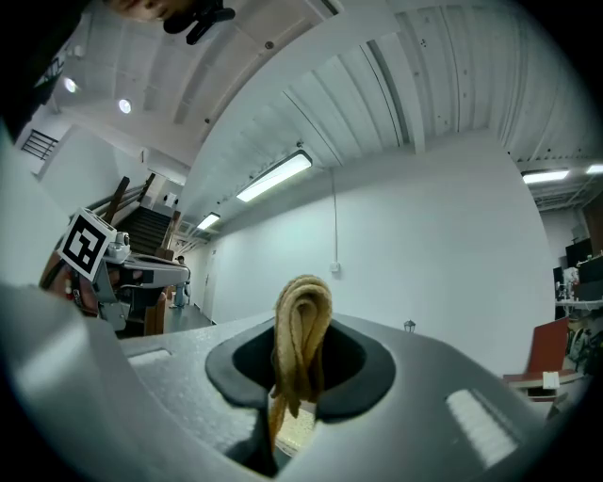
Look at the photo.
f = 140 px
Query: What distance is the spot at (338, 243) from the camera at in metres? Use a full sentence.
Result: The spot at (338, 243) is at a depth of 1.34 meters.
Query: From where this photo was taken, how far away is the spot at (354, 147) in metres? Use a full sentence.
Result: The spot at (354, 147) is at a depth of 1.33 meters.
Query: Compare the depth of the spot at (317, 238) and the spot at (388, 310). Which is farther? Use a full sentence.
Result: Ranking the spot at (317, 238) and the spot at (388, 310) by depth, the farther comes out as the spot at (317, 238).
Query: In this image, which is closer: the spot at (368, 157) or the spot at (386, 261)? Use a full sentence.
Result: Of the spot at (368, 157) and the spot at (386, 261), the camera is closer to the spot at (386, 261).
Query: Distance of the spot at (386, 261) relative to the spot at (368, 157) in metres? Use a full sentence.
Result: From the spot at (368, 157) to the spot at (386, 261) it is 1.15 meters.
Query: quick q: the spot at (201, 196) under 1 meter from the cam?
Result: no
